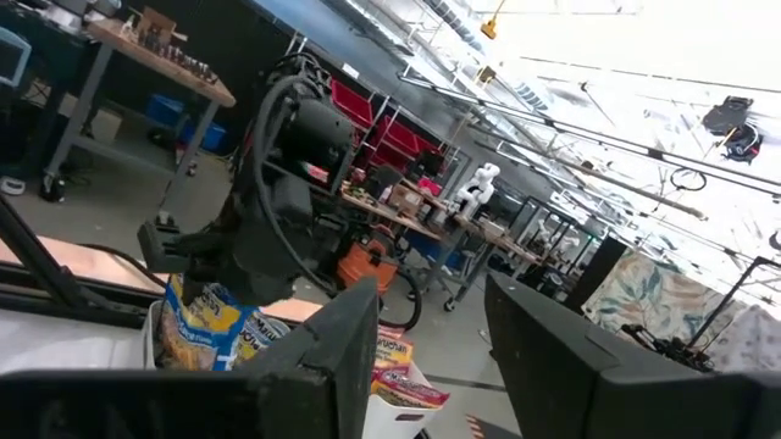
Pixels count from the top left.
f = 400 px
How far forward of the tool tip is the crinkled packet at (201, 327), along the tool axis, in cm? Around 25.9 centimetres
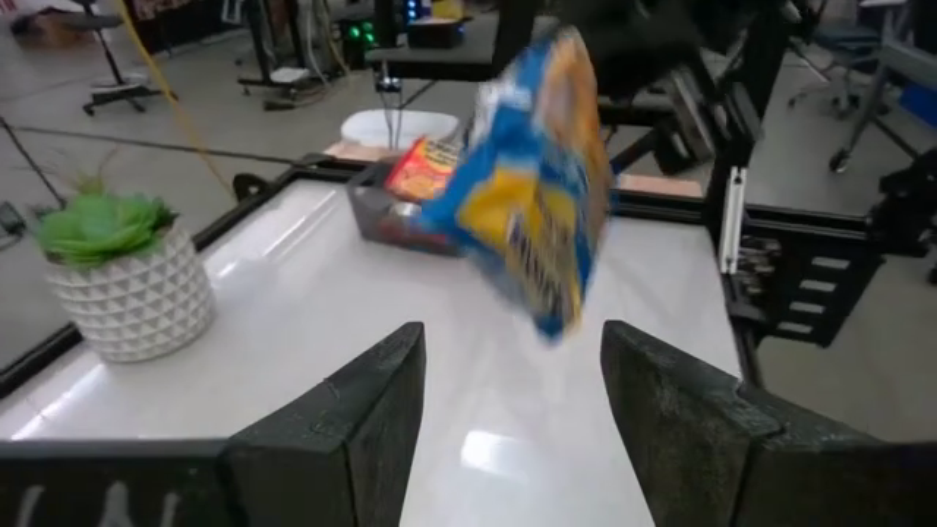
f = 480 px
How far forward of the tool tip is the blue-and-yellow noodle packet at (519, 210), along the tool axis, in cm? Around 8.9 centimetres
